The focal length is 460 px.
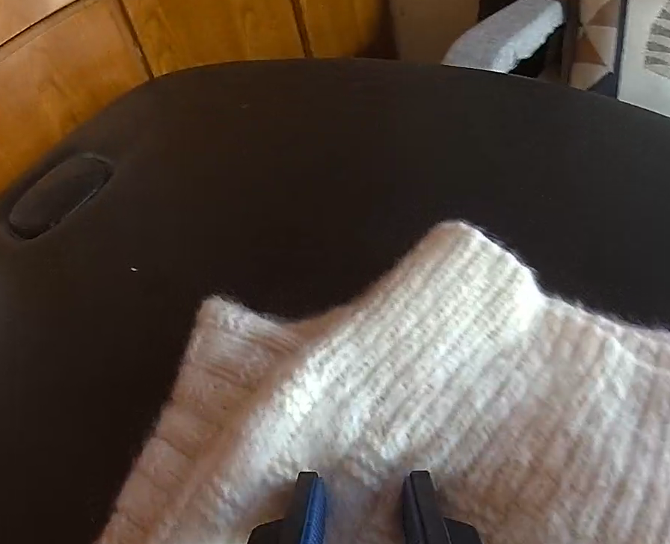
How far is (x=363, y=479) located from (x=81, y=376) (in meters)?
0.178

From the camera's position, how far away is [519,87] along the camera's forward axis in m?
0.330

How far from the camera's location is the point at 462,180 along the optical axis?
9.87 inches

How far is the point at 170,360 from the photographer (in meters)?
0.204

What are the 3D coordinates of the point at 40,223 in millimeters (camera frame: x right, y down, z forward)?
(-277, -60, 370)

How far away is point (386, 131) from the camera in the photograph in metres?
0.308

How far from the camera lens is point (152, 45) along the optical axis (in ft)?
2.288

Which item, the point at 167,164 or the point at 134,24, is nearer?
the point at 167,164

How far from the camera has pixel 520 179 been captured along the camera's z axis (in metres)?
0.242

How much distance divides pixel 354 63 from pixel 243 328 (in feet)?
1.177

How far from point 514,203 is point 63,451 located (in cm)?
26.1

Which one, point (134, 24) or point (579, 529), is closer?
point (579, 529)

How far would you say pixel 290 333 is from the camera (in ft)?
0.488

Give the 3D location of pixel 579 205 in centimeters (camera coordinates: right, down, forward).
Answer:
(12.9, -4.1, 21.9)

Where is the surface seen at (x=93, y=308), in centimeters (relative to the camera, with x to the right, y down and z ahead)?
(-14.7, 1.6, 25.1)

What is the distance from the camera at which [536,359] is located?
4.81 inches

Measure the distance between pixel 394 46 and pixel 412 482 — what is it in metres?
1.404

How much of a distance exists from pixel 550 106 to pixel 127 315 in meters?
0.317

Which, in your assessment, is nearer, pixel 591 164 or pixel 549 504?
pixel 549 504

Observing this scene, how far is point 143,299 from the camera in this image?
0.795ft

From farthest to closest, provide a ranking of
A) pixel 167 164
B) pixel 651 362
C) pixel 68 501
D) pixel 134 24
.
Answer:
pixel 134 24
pixel 167 164
pixel 68 501
pixel 651 362

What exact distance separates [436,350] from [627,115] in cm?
28.4

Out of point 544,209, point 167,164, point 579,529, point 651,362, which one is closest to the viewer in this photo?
point 579,529
